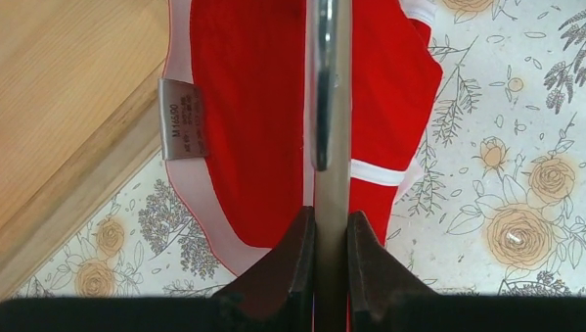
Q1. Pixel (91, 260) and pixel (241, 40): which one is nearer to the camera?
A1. Pixel (241, 40)

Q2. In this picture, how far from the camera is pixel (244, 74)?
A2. 7.7 inches

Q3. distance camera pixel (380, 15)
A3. 9.4 inches

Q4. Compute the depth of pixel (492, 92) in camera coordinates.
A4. 10.4 inches

